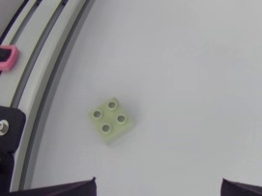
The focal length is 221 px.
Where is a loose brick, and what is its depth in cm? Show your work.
Position in the image: (111, 120)
Endpoints: (97, 129), (124, 111)
Size in pixels = sqrt((124 - 97)^2 + (129 - 111)^2) = 32 px
Actual size ≈ 3.0 cm
Distance = focal length * actual size / size in pixels = 221 * 3.0 / 32 = 20.7 cm
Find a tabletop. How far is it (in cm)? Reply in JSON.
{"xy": [248, 81], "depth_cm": 24.7}
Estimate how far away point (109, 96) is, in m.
0.225
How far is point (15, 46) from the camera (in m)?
0.183
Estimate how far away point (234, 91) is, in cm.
24.0
